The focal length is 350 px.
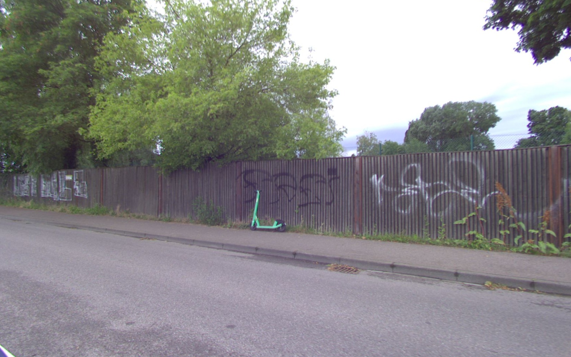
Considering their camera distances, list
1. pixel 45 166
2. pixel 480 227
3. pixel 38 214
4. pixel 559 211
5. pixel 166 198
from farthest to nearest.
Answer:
pixel 45 166, pixel 38 214, pixel 166 198, pixel 480 227, pixel 559 211

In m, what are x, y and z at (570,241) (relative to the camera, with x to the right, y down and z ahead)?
(5.42, 1.17, 7.07)

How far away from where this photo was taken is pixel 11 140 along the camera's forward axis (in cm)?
1509

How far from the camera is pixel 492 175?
25.6 ft

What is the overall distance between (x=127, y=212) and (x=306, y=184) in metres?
8.46

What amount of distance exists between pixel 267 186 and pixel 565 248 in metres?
6.98

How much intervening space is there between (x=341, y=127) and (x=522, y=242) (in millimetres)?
5127

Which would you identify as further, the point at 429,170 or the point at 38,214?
the point at 38,214

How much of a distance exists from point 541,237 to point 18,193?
25480 mm

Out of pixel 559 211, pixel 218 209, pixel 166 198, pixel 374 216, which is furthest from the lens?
pixel 166 198

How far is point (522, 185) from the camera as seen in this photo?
7507mm

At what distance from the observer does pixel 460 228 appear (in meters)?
8.12

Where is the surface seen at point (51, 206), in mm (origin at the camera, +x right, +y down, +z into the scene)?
(-12631, 1466, 18001)

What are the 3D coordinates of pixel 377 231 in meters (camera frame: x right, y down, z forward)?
(2.27, 1.29, 8.85)

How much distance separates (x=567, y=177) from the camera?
7.13 m

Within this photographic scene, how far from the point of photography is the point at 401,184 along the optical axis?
28.6 feet

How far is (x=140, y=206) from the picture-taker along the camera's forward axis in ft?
45.9

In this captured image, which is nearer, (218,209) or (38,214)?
(218,209)

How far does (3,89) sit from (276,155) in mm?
11290

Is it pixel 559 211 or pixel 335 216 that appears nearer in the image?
pixel 559 211

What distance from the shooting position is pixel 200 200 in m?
11.4

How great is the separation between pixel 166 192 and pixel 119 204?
10.1 ft

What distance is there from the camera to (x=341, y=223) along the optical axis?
9.52 m
